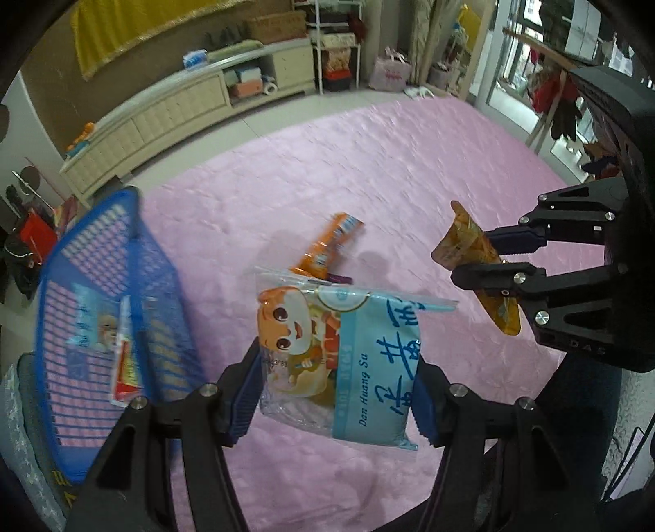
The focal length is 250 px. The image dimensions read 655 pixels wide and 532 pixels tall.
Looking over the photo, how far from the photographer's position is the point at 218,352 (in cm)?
23.2

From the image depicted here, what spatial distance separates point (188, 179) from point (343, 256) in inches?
11.95

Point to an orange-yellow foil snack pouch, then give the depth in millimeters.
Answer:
(471, 254), 130 millimeters

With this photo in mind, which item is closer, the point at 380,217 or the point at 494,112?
the point at 380,217

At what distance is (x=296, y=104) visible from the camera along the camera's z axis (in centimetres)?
126.0

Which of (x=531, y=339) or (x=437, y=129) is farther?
(x=437, y=129)

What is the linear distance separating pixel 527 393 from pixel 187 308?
0.410m

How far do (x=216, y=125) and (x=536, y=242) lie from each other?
5.264ft

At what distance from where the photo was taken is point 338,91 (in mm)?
1340

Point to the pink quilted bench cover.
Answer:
(369,172)

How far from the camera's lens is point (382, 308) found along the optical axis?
9.1 cm

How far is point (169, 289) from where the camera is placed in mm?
225

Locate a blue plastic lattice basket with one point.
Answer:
(102, 287)

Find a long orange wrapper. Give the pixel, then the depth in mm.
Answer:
[328,246], 262 mm

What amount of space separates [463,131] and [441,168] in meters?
0.181

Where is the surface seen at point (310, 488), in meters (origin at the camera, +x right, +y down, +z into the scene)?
(-0.019, 0.196, 0.167)

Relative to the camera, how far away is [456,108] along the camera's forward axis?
481 mm

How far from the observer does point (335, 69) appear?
3.945 ft

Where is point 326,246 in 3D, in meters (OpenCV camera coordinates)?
(-0.005, -0.029, 0.261)

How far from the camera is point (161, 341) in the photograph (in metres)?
0.156

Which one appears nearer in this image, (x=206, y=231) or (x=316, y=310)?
(x=316, y=310)
